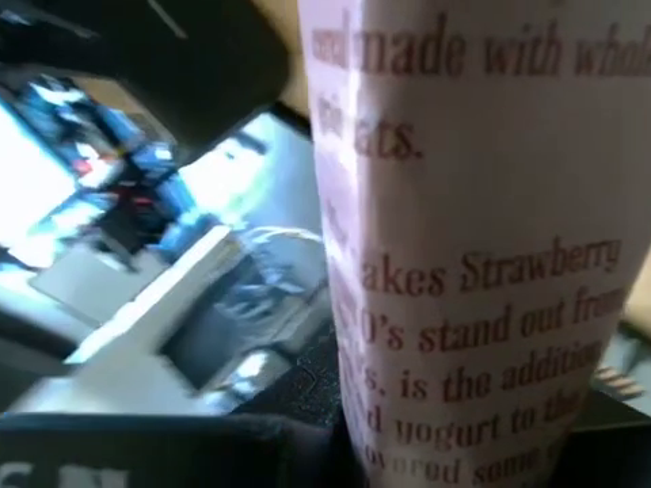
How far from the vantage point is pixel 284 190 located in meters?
3.344

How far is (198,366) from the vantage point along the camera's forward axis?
4211mm

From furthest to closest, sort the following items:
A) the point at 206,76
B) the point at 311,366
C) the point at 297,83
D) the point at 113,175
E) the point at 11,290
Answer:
the point at 11,290
the point at 113,175
the point at 297,83
the point at 206,76
the point at 311,366

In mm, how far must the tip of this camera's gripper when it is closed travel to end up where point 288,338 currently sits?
4034

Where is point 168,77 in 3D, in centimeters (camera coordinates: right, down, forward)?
(-15.8, -16.8, 46.1)

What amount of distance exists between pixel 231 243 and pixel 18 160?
2056 mm

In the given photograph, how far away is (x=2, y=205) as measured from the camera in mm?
3097

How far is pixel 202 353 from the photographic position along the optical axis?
14.016ft

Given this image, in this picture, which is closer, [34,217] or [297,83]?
[297,83]

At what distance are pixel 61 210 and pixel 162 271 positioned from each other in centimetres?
143.5

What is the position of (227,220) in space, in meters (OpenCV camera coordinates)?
(-1.047, -0.254, 4.861)

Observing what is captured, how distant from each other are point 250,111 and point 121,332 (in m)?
4.279

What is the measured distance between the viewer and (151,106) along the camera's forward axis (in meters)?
0.465

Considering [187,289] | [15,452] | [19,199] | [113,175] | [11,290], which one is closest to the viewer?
[15,452]

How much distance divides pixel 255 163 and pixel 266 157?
222mm

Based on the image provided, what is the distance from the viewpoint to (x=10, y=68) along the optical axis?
1.103 ft

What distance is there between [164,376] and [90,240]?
2.192 meters

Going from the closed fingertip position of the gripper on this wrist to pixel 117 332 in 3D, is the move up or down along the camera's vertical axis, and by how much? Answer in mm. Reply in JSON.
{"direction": "down", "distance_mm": 810}

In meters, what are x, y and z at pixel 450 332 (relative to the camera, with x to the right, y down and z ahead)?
(0.014, 0.010, 0.049)

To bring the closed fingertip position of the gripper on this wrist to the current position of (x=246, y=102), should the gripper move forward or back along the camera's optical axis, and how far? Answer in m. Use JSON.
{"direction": "forward", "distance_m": 0.389}

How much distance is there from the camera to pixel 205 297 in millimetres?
4507

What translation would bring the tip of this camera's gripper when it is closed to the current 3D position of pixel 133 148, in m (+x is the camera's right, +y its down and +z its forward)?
(-0.993, -0.508, 2.228)

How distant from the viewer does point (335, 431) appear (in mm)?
57

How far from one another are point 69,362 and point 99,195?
2.508 metres

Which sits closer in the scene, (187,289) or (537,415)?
(537,415)

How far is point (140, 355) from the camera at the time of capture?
4.215 m

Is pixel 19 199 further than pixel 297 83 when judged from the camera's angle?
Yes
